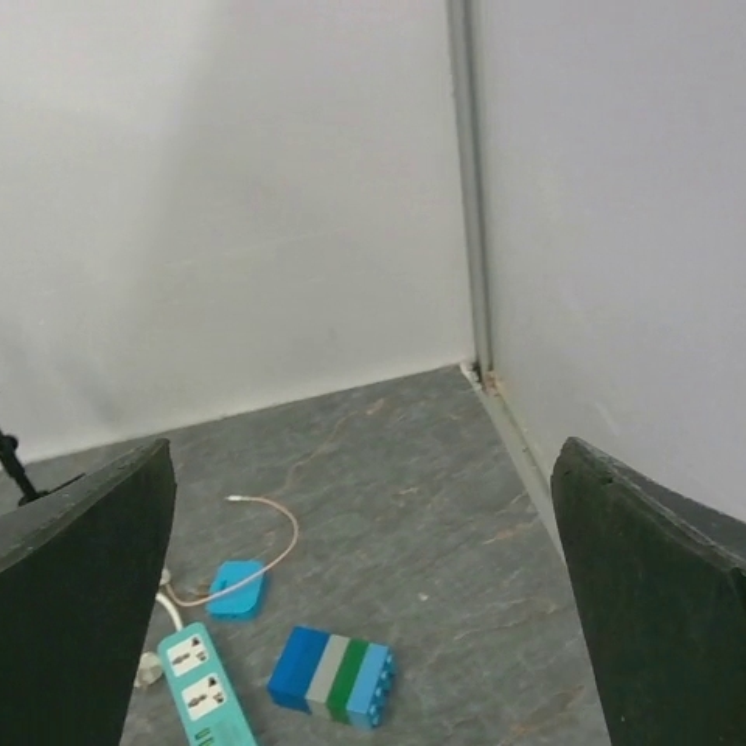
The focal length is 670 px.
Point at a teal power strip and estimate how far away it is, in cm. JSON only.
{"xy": [210, 711], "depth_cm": 58.8}
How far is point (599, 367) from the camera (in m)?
0.60
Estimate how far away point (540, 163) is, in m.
0.64
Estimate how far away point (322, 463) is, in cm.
86.1
